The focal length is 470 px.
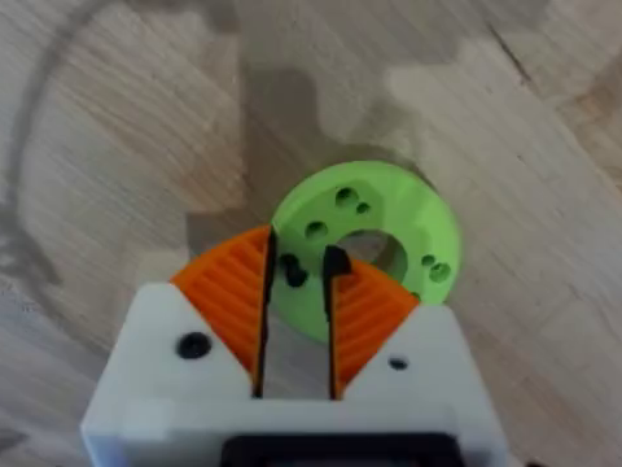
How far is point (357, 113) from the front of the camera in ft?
0.66

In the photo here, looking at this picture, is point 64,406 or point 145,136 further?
point 64,406

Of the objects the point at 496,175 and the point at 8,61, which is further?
the point at 496,175

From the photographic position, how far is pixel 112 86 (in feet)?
0.61

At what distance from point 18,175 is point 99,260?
1.95 inches

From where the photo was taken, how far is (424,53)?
0.20 m

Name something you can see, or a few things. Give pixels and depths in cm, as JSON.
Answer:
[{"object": "screw", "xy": [293, 271], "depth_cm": 19.8}, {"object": "lime-green disc", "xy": [368, 244], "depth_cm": 21.5}]

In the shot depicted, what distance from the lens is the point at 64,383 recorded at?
0.24m

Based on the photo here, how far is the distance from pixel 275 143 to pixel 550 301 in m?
0.17

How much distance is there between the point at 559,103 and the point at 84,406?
10.90 inches

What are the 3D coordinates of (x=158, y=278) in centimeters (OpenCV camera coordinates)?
(-7.3, 2.1, 22.4)

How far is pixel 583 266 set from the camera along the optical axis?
248mm

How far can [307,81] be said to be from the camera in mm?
194

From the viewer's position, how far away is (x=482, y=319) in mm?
255

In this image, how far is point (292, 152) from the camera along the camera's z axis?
205mm

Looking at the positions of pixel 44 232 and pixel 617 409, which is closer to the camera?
pixel 44 232

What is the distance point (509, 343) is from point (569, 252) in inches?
2.29

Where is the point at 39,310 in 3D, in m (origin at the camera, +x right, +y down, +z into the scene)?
(-0.131, 0.037, 0.224)
